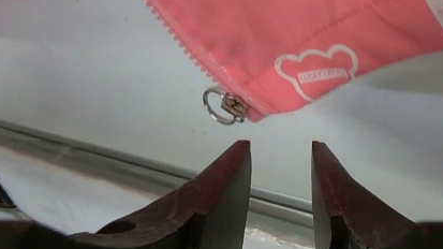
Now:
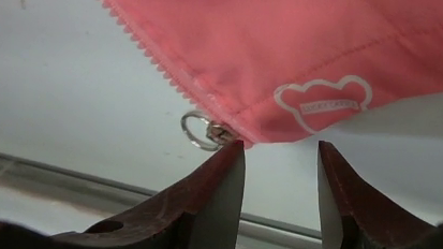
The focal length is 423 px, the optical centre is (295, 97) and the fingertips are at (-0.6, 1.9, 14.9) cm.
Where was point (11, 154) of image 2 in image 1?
[68, 138]
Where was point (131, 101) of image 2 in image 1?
[161, 80]
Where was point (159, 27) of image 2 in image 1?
[178, 5]
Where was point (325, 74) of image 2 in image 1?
[316, 44]
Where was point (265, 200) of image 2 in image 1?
[279, 173]
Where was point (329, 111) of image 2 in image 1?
[323, 79]
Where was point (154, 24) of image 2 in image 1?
[174, 3]
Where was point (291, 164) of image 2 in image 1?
[300, 130]
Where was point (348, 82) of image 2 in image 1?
[335, 50]
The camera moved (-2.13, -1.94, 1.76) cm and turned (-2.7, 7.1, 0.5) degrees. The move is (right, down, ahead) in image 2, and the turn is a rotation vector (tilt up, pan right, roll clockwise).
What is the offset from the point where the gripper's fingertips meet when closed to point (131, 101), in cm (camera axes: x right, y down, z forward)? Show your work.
Match in image 1: (161, 80)
Lens distortion: small
Corrected for the turn = (161, 80) rotated by (2.7, -7.1, -0.5) degrees = (100, 60)
Shift in y = 60 - 101 = -41 px
Pixels from centre = 60 - 97 = -37 px
Depth = (focal length * move down - pixels from centre * move ahead) / shift = (423 * (-1.94) - (-37) * 1.76) / (-41) = (-820.62 - (-65.12)) / (-41) = -755.5 / (-41) = 18.4 cm
Right of the camera = (x - centre x) * depth / focal length = (131 - 295) * 18.4 / 423 = -7.1 cm
Down from the camera = (y - centre y) * depth / focal length = (101 - 97) * 18.4 / 423 = 0.2 cm
Offset = (right, down, depth) - fingertips = (-7.1, 0.2, 18.4) - (-0.6, 1.9, 14.9) = (-6.5, -1.7, 3.5) cm
Between the fingers? no
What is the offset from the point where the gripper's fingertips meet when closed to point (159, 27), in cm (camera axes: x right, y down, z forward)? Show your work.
Match in image 1: (178, 5)
Lens distortion: small
Corrected for the turn = (178, 5) rotated by (2.7, -7.1, -0.5) degrees = (117, -19)
Shift in y = -19 - 27 = -46 px
Pixels from centre = -19 - 97 = -116 px
Depth = (focal length * move down - pixels from centre * move ahead) / shift = (423 * (-1.94) - (-116) * 1.76) / (-46) = (-820.62 - (-204.16)) / (-46) = -616.46 / (-46) = 13.4 cm
Right of the camera = (x - centre x) * depth / focal length = (159 - 295) * 13.4 / 423 = -4.3 cm
Down from the camera = (y - centre y) * depth / focal length = (27 - 97) * 13.4 / 423 = -2.2 cm
Offset = (right, down, depth) - fingertips = (-4.3, -2.2, 13.4) - (-0.6, 1.9, 14.9) = (-3.7, -4.1, -1.5) cm
Between the fingers? no
